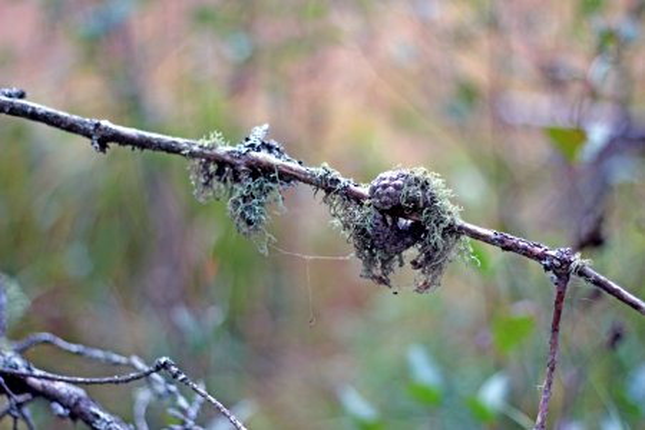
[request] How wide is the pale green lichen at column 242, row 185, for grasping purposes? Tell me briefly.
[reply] Maybe 1.6 inches.
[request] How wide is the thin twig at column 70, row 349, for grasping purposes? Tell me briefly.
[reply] Maybe 0.2 inches.
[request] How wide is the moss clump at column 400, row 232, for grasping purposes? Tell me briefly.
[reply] Maybe 2.3 inches.
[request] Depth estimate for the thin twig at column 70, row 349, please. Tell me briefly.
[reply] About 25.7 inches from the camera.
